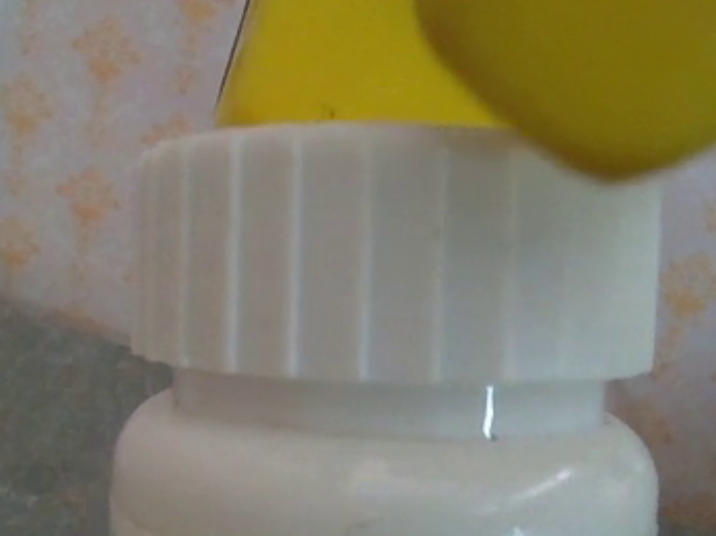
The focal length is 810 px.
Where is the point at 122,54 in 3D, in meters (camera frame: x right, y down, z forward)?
(-0.192, -0.173, 0.676)

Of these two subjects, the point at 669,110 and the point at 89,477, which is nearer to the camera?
the point at 669,110

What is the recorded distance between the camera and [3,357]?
590mm

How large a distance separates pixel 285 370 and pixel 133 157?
0.676 m

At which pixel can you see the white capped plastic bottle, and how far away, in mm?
[388, 520], 48 mm

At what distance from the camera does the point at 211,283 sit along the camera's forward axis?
5.2 cm

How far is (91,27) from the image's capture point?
0.677 metres

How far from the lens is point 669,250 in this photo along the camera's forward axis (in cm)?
61.3

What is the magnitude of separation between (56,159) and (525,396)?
71.8 centimetres

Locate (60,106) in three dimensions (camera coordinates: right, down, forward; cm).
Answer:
(-25.2, -13.7, 69.7)

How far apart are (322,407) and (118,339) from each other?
71.6cm

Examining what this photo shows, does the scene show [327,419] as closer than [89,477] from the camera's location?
Yes

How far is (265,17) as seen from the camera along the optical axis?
11.5 cm

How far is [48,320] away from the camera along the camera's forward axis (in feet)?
2.419

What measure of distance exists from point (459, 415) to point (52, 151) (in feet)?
2.361

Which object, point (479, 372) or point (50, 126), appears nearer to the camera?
point (479, 372)

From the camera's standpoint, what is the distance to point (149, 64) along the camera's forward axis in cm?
67.2

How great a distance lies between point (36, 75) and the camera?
0.697 meters
